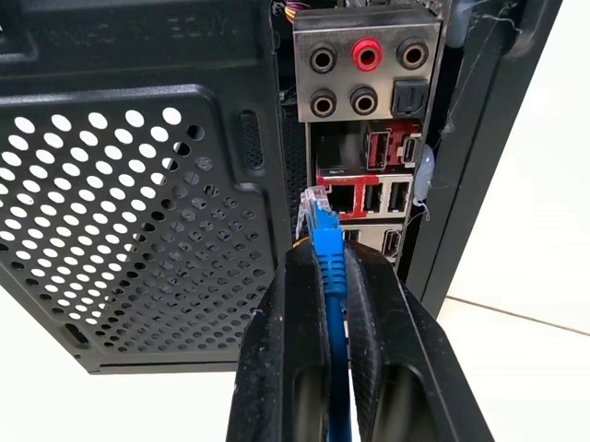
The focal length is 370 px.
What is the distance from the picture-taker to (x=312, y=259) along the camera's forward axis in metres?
0.081

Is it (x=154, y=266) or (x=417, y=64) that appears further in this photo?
(x=154, y=266)

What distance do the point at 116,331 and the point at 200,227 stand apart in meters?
0.087

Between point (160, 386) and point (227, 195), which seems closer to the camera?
point (227, 195)

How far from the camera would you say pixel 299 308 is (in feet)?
0.221

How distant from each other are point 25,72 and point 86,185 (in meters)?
0.037

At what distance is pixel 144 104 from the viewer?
0.098 metres

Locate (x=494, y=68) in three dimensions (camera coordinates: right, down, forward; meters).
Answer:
(0.052, -0.039, 0.091)

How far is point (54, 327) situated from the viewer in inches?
6.96

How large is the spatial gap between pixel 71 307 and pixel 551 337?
26.4cm

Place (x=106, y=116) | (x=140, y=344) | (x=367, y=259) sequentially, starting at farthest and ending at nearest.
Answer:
1. (x=140, y=344)
2. (x=106, y=116)
3. (x=367, y=259)

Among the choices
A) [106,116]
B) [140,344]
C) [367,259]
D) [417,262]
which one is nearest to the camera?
[367,259]

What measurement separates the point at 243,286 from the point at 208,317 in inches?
1.23

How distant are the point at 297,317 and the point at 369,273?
18mm

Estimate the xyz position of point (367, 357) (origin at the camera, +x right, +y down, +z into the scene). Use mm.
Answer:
(14, 25, 65)

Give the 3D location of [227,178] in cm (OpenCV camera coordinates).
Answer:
(-2.0, -1.4, 11.5)

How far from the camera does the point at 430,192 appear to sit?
0.118 m

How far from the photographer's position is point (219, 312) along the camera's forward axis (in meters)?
0.169

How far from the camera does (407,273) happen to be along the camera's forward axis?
5.84 inches

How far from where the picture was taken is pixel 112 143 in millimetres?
107

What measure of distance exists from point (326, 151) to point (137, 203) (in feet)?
0.220

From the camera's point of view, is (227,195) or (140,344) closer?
(227,195)

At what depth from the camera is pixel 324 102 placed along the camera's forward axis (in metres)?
0.104
